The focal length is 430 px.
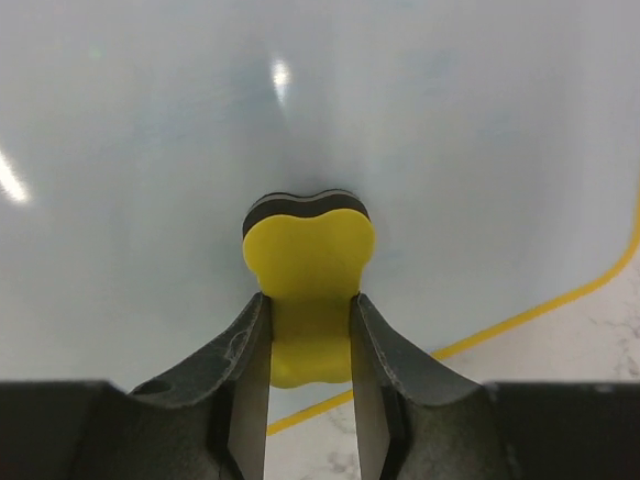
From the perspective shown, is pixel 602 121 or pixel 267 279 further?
pixel 602 121

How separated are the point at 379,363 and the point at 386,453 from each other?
2.4 centimetres

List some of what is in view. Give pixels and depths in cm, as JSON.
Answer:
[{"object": "yellow eraser", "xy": [309, 271], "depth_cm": 13.4}]

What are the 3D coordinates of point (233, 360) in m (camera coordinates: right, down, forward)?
(-0.018, 0.025, 0.088)

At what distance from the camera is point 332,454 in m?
0.212

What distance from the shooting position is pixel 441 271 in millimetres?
202

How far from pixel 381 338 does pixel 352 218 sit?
41mm

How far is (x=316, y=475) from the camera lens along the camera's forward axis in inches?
8.27

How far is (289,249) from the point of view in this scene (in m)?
0.130

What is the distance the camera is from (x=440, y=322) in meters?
0.218

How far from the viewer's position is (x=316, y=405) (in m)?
0.214

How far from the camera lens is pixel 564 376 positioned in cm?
21.9

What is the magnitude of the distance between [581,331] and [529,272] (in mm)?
41

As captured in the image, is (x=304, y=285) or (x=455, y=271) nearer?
(x=304, y=285)

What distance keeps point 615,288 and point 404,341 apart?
0.186 m

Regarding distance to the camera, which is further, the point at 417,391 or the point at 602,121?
the point at 602,121

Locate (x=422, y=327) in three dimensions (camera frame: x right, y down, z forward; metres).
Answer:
(0.052, 0.044, 0.217)

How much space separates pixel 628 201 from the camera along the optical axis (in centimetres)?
23.1
